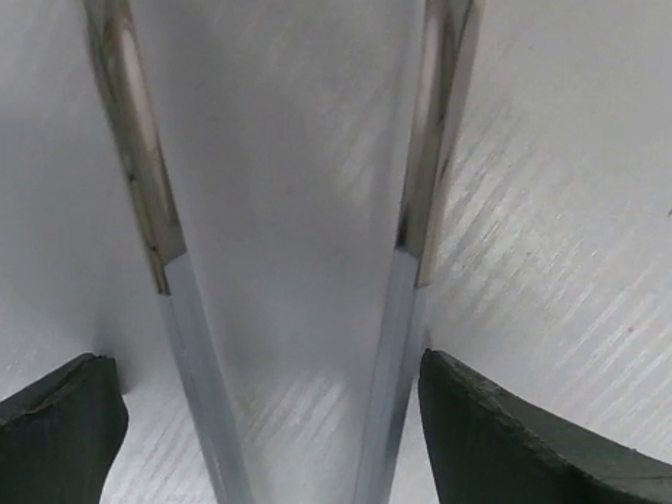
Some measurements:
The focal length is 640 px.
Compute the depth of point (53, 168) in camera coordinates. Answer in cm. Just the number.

12.8

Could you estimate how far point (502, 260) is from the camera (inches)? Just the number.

5.7

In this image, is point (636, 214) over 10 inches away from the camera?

No.

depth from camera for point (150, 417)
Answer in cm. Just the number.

14.7

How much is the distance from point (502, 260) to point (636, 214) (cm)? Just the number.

3.0

